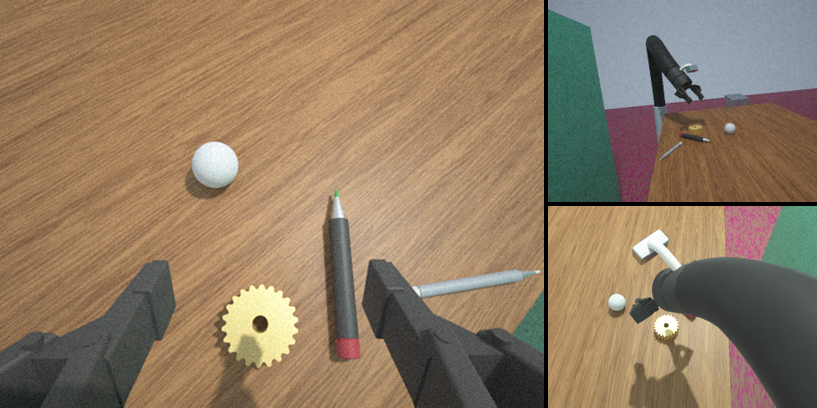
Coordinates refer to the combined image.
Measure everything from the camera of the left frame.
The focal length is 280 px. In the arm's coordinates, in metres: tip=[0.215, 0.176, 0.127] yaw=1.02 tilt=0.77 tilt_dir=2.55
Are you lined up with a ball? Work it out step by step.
Ball: pixel (214, 165)
Spot straight below the gripper: (262, 296)
Gap right in the image ≈ -0.043 m
Gap up in the image ≈ 0.108 m
Image right, in the arm's axes = (cos(yaw), sin(yaw)) = (cos(1.02), sin(1.02)) = (0.523, 0.852)
Image up, in the arm's axes = (-sin(yaw), cos(yaw)) = (-0.852, 0.523)
Move = gap right × image right + gap up × image up = -0.043 × (0.523, 0.852) + 0.108 × (-0.852, 0.523) = (-0.115, 0.020) m
New position = tip + move = (0.215, 0.176) + (-0.115, 0.020) = (0.100, 0.196) m
Distance to move = √((-0.115)² + 0.020²) = 0.117 m
Lined up (within 0.02 m)? 0.117 ≥ 0.02, so no
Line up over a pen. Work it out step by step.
Pen: pixel (472, 282)
Spot straight below the gripper: (262, 296)
Gap right in the image ≈ 0.186 m
Gap up in the image ≈ 0.011 m
Image right, in the arm's axes = (cos(yaw), sin(yaw)) = (cos(1.02), sin(1.02)) = (0.523, 0.852)
Image up, in the arm's axes = (-sin(yaw), cos(yaw)) = (-0.852, 0.523)
Move = gap right × image right + gap up × image up = 0.186 × (0.523, 0.852) + 0.011 × (-0.852, 0.523) = (0.088, 0.164) m
New position = tip + move = (0.215, 0.176) + (0.088, 0.164) = (0.303, 0.340) m
Distance to move = √(0.088² + 0.164²) = 0.186 m
Lined up already (within 0.02 m)? 0.186 ≥ 0.02, so no
